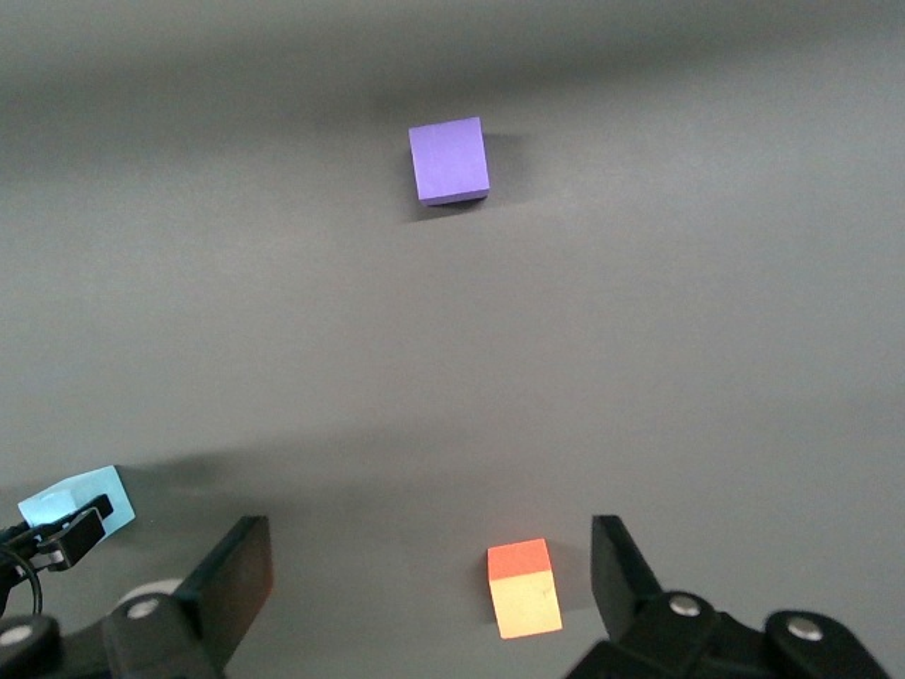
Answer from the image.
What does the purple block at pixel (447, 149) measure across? 2.3 inches
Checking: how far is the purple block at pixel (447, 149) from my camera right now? 18.1 inches
